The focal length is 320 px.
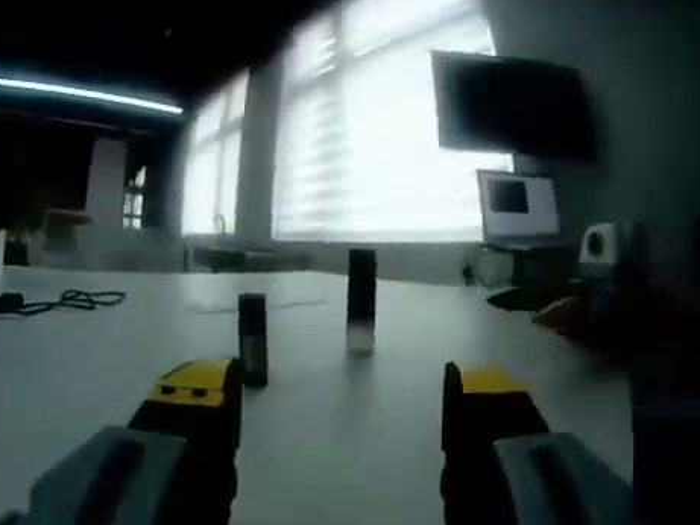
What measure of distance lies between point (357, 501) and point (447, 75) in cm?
112.6

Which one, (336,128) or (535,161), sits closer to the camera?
(535,161)

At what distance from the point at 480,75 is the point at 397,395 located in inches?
41.48

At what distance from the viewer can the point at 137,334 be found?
401 mm

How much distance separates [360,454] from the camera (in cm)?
19.8

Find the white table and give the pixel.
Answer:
(14, 390)

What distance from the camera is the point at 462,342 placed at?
0.44 meters

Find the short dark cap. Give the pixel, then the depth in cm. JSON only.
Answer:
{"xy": [254, 339], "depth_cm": 25.9}

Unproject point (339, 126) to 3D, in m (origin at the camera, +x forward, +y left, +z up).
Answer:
(1.964, 0.062, 0.876)

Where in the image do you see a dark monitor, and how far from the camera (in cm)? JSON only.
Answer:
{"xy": [509, 105], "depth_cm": 90.6}

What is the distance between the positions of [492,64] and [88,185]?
501.7 cm

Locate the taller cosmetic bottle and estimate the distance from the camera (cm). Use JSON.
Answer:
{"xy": [360, 302], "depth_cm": 37.5}

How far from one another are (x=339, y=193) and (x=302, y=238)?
44.9cm

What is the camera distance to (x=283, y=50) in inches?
94.27

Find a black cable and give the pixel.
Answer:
[28, 308]

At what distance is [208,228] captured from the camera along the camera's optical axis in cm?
326.5

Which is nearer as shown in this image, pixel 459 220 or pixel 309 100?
pixel 459 220

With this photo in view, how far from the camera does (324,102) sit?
2.05 meters

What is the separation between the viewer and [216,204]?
10.317 feet

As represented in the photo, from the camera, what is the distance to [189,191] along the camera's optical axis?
367.0 centimetres

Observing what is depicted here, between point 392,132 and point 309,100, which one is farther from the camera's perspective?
point 309,100

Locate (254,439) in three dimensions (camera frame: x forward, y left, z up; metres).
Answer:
(0.208, 0.068, -0.134)
